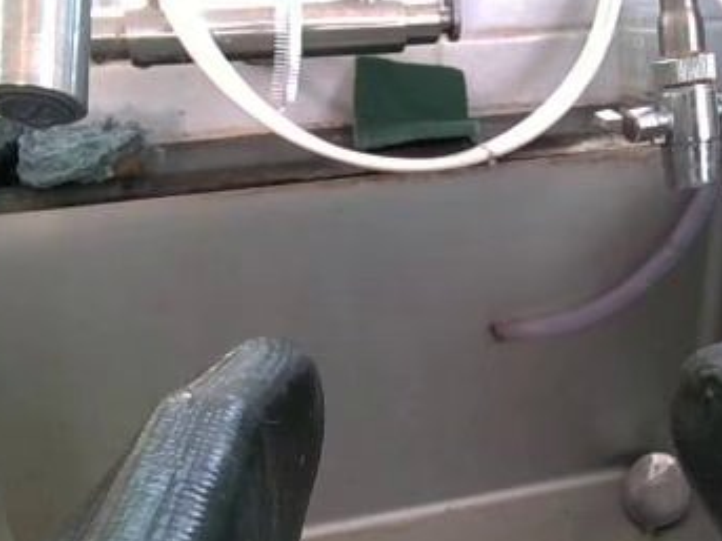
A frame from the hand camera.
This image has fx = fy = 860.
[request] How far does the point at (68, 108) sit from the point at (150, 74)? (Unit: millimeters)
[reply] roughly 245 millimeters
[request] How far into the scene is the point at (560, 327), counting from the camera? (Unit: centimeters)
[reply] 48.1 centimeters from the camera.
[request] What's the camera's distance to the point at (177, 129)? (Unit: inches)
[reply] 18.3 inches or so.
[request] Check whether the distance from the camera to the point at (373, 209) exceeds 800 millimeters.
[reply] no
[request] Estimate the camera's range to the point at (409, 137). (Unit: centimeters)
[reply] Close to 43.1 centimeters.
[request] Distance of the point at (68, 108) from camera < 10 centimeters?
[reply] no
